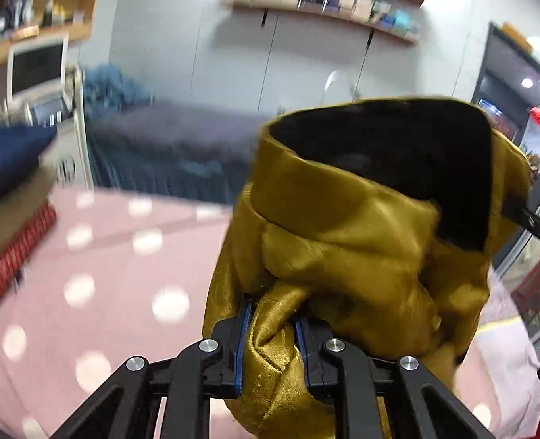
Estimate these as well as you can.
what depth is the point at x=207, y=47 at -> Approximately 58.3 in
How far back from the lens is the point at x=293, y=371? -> Approximately 2.8 in
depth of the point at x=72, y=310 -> Approximately 13.0 in
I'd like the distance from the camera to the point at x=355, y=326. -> Approximately 3.4 in
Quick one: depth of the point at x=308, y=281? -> Approximately 3.4 in
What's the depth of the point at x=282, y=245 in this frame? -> Approximately 3.5 in
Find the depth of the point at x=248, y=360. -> Approximately 3.0 in
